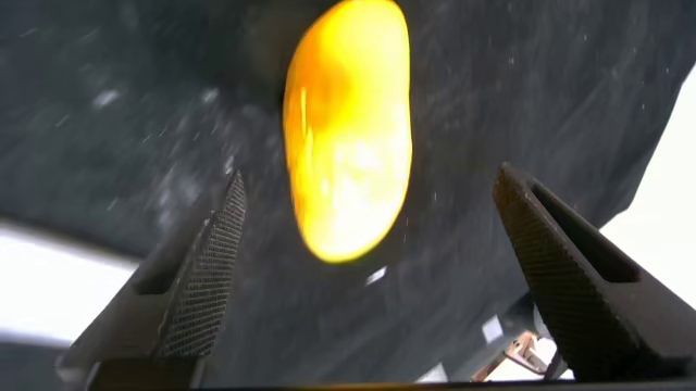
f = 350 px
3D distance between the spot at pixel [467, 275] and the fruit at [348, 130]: 10.2 inches
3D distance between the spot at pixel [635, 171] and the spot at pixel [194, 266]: 24.3 inches
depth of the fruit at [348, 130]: 5.6 inches
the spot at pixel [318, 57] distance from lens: 5.1 inches
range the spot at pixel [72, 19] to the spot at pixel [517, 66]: 10.1 inches
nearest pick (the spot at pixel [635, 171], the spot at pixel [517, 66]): the spot at pixel [517, 66]
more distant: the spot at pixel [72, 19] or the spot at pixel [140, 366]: the spot at pixel [72, 19]
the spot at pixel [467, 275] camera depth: 13.6 inches
